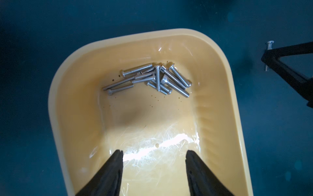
1. Which horizontal and vertical shift centers the end effector on the screws at (153,78)?
A) left: 0 cm; up: 4 cm
B) left: 0 cm; down: 4 cm
A
2. Horizontal and vertical move so the jaws point at the storage box at (73,104)?
A) left: 8 cm; down: 3 cm
B) left: 8 cm; up: 3 cm
C) right: 8 cm; up: 3 cm
D) right: 8 cm; down: 3 cm
B
3. What advance is still needed to bring the fingertips level with the screws at (153,78)?
A) 8 cm
B) 12 cm
A
